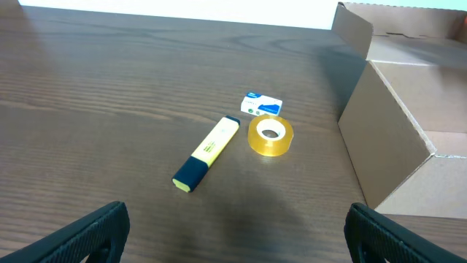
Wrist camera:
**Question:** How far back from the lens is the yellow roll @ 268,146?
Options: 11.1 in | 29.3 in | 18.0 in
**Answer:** 11.1 in

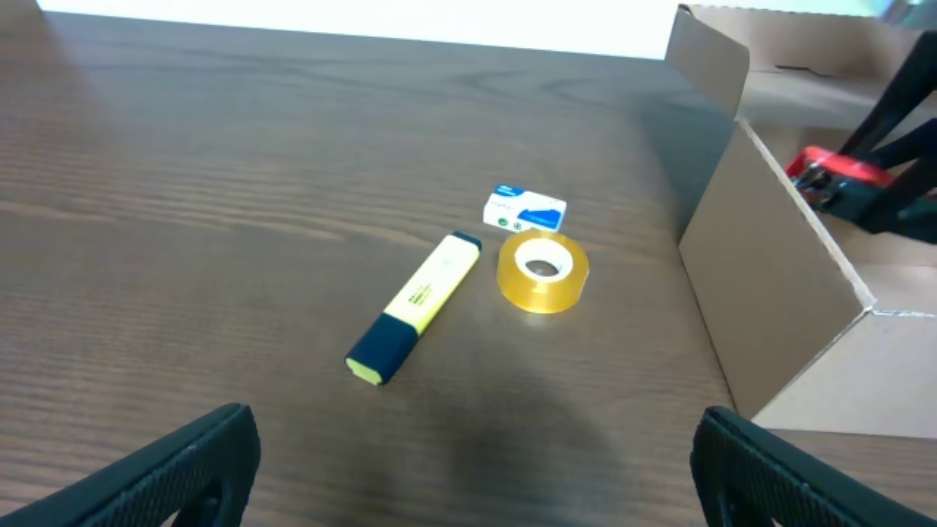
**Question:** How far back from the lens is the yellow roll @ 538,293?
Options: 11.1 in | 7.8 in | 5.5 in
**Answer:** 11.1 in

